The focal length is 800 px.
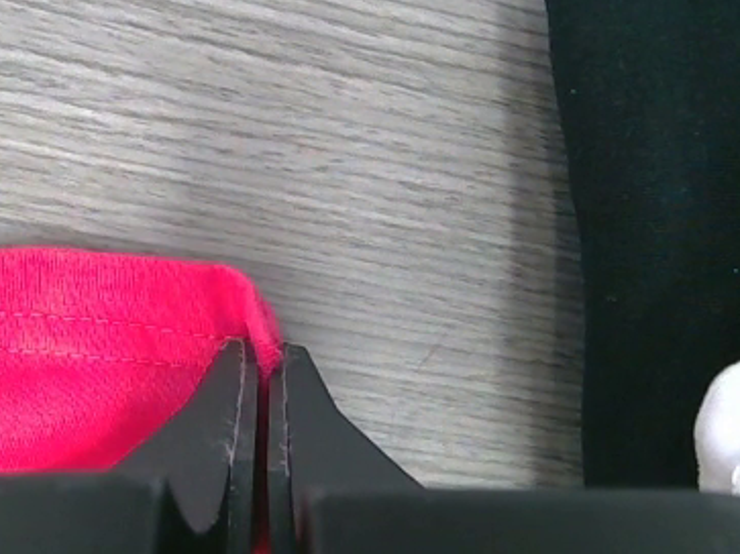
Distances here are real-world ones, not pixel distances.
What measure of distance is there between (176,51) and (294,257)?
4.6 centimetres

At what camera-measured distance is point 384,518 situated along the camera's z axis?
0.114 feet

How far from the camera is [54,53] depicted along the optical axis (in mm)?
146

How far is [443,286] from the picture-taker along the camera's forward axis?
0.535 ft

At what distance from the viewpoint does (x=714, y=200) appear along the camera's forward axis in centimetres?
13.2

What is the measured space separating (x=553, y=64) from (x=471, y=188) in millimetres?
29

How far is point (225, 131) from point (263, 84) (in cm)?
1.2

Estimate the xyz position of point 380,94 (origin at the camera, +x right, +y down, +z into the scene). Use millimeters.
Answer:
(2, -37, 161)

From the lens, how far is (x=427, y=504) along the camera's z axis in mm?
35

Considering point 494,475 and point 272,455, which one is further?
point 494,475

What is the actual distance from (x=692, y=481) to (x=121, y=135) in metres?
0.117

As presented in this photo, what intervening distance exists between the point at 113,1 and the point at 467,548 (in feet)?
0.467

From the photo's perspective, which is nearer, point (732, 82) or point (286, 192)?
point (732, 82)

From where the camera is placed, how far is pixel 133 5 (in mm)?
150

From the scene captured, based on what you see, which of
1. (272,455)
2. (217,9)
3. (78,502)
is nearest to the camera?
(78,502)

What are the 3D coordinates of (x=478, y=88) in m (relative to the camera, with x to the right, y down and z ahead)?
(0.022, -0.038, 0.165)

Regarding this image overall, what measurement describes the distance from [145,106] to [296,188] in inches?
1.31

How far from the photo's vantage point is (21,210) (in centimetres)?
14.5

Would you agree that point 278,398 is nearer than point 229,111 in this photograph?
Yes

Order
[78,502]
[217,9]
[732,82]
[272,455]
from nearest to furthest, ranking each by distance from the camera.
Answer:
[78,502], [272,455], [732,82], [217,9]

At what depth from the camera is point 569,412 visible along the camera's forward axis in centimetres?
16.8

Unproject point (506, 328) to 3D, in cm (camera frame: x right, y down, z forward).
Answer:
(2.7, 1.0, 16.6)

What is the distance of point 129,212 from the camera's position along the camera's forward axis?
0.149m
